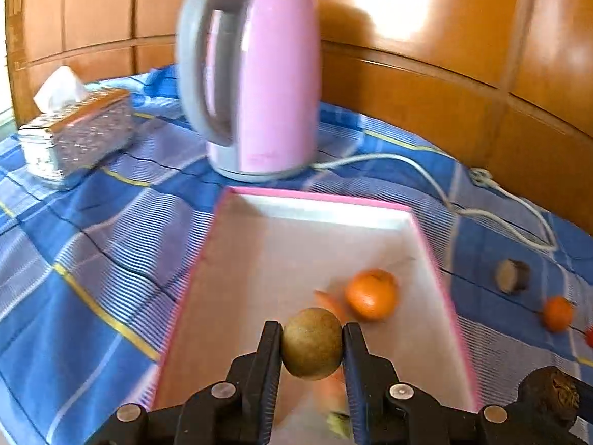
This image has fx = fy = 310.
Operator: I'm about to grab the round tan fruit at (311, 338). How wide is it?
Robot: About 2.1 cm, judging by the image.
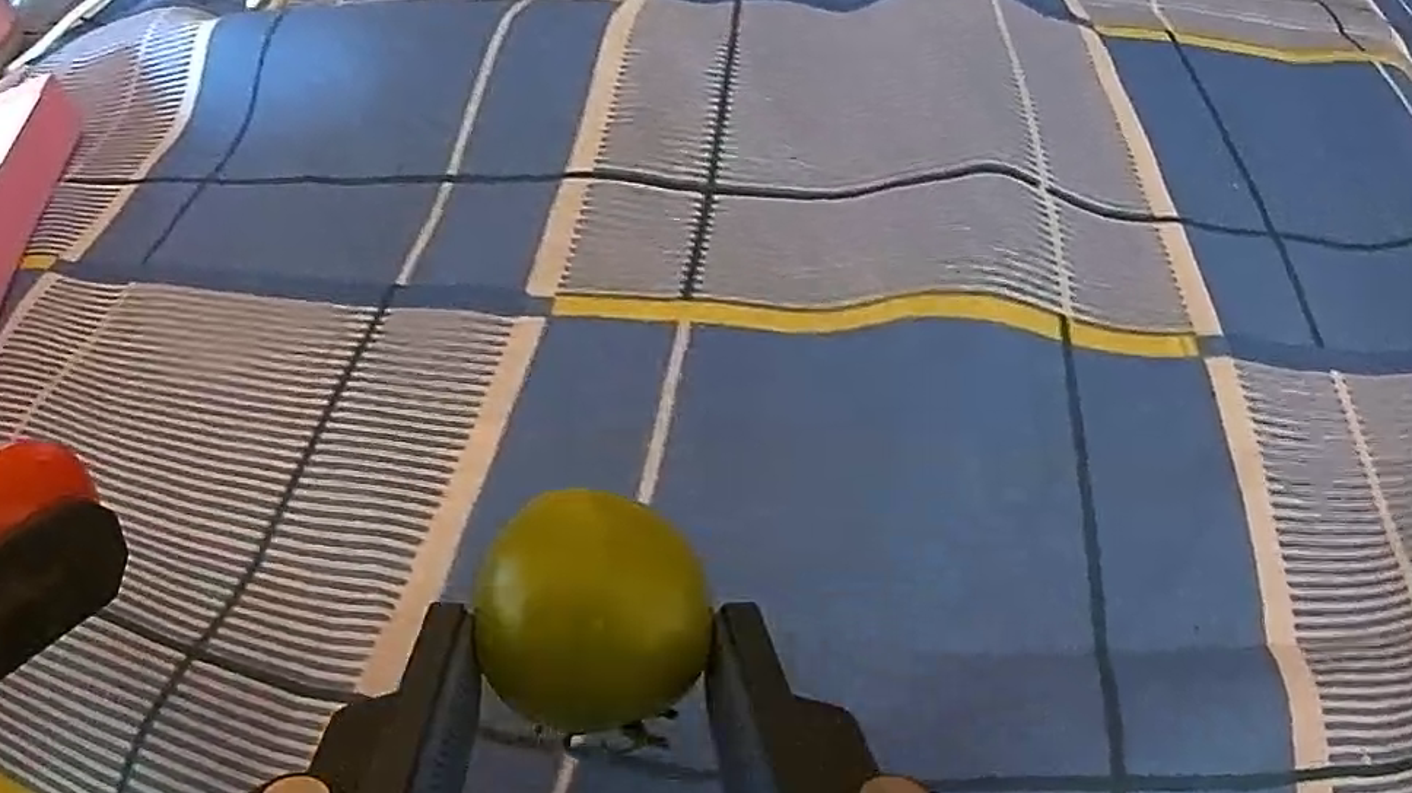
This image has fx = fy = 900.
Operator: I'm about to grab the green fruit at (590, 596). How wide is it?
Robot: About 3.0 cm, judging by the image.
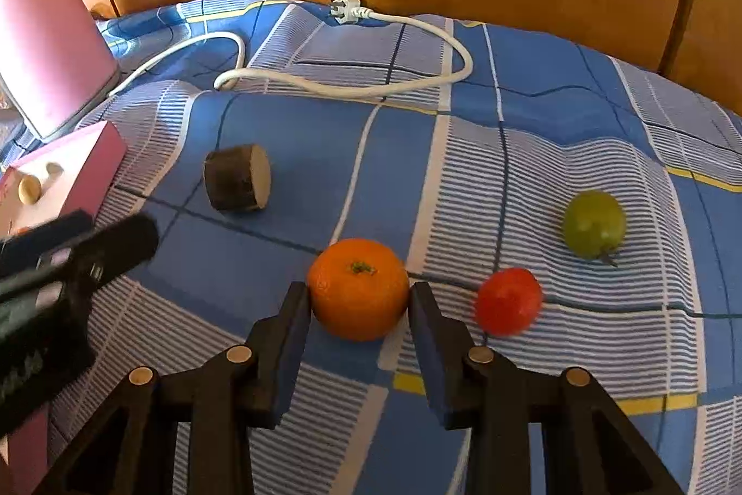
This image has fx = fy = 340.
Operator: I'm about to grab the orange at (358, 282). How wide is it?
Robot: About 3.4 cm, judging by the image.
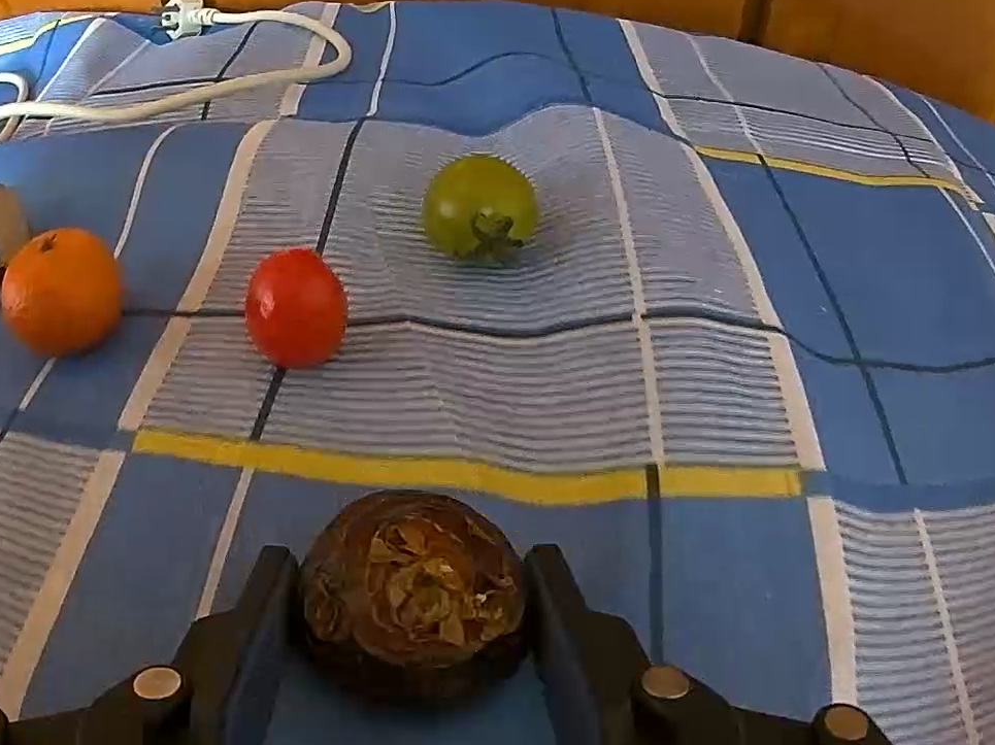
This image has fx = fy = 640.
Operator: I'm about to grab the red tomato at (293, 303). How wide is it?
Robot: About 2.5 cm, judging by the image.
